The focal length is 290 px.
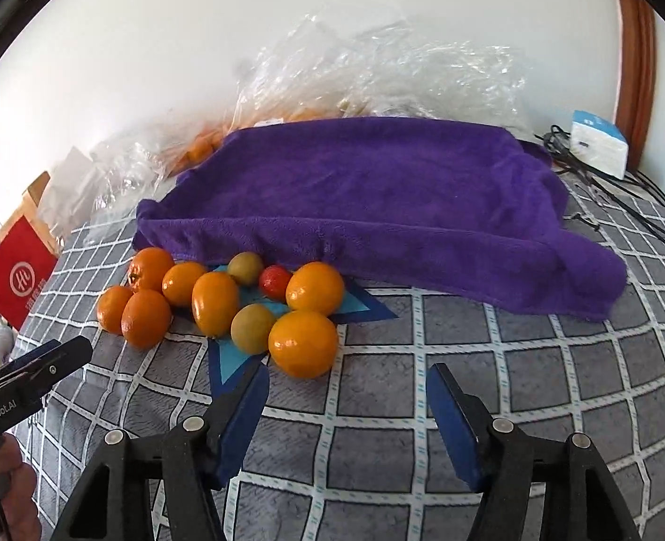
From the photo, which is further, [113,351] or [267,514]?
[113,351]

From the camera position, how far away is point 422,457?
0.333 ft

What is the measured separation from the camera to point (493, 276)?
0.462 feet

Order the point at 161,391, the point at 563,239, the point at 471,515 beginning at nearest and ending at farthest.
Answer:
the point at 471,515, the point at 563,239, the point at 161,391

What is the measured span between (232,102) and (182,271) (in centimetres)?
34.0

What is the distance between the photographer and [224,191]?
289mm

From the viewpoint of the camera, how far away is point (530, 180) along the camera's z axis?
7.03 inches

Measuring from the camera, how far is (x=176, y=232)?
20.9 centimetres

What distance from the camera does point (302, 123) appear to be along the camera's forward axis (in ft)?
1.06

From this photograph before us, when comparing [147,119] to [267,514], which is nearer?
[267,514]

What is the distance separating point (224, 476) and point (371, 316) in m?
0.12

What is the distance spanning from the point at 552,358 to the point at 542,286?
0.131 feet

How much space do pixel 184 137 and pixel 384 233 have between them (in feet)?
1.24

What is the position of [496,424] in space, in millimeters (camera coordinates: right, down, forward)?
(44, 41, 61)

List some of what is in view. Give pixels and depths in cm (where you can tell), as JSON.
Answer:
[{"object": "purple towel-lined tray", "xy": [387, 193], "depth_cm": 23.5}, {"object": "white-blue box", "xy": [597, 143]}]

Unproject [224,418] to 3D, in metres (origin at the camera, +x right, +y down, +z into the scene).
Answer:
(-0.031, 0.042, 0.071)

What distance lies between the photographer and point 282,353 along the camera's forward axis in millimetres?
132

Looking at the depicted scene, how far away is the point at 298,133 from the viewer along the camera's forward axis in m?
0.33
